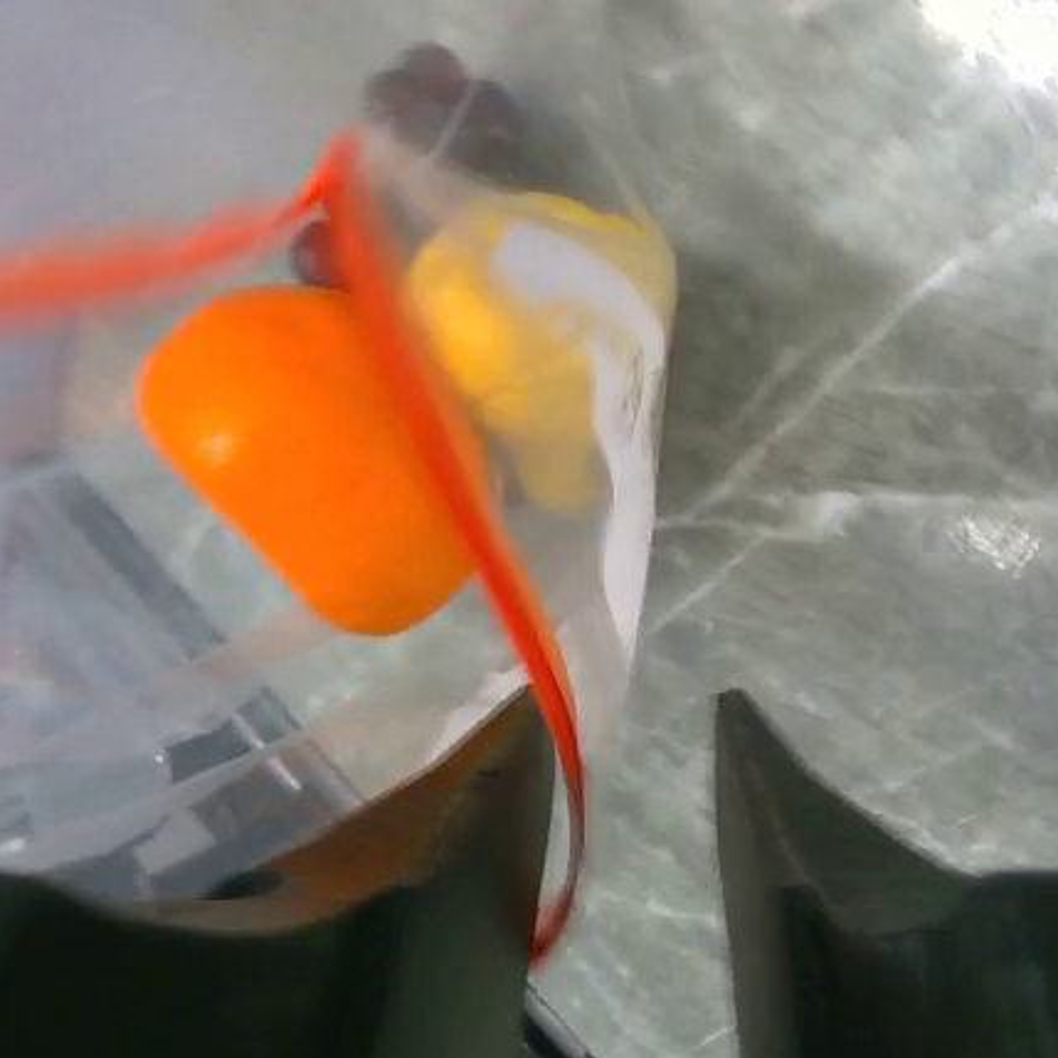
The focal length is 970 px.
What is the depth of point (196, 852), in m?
0.498
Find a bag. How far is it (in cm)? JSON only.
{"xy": [215, 442], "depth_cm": 20.7}
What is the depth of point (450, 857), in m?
0.086
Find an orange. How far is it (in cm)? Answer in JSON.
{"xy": [265, 405], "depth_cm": 20.6}
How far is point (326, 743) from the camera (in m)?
0.462
